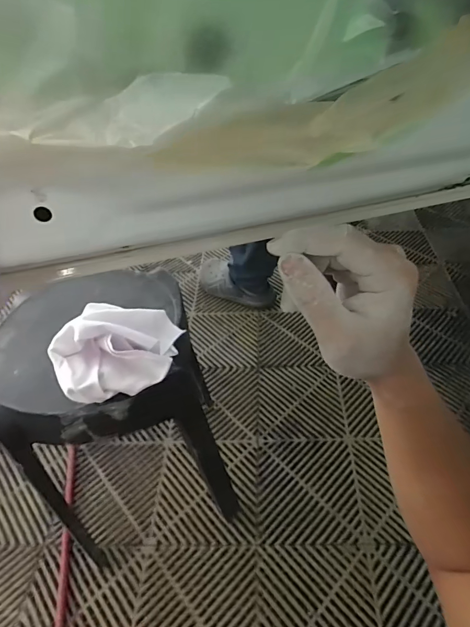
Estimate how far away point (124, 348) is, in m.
0.416
